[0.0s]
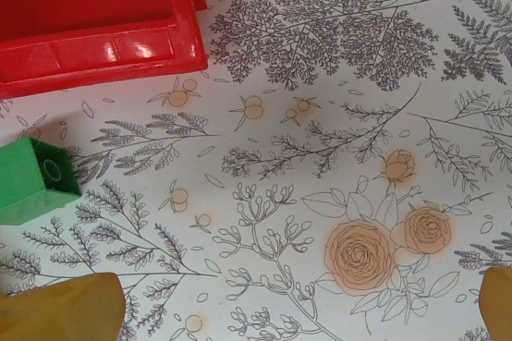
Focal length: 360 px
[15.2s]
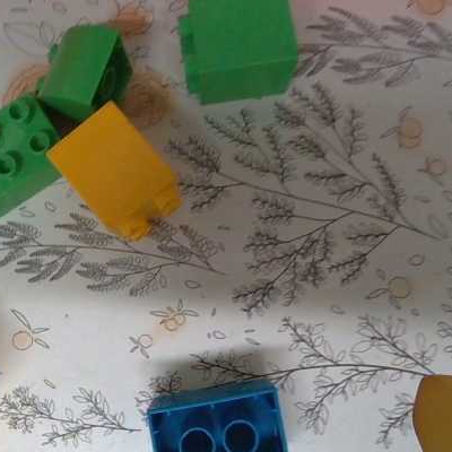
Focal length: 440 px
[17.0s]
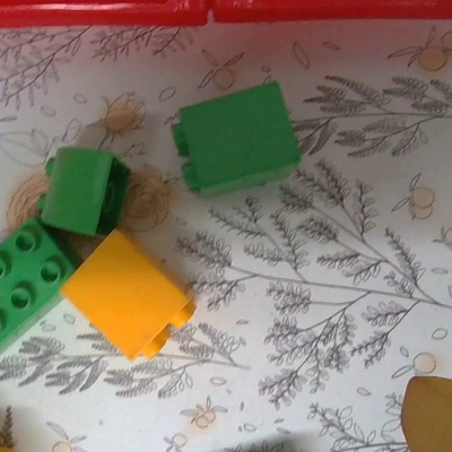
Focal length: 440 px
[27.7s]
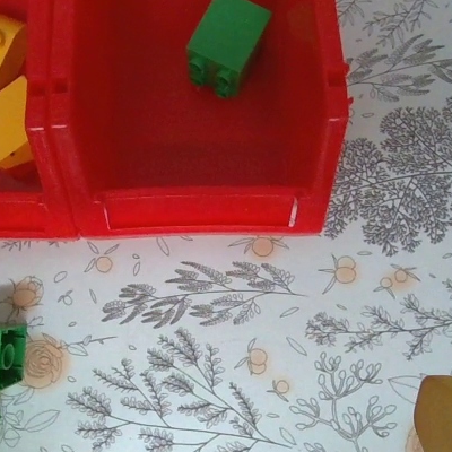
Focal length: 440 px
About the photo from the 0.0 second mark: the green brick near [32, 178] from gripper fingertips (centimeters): 16.1
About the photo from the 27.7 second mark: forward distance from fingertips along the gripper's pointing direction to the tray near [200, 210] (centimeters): 12.6
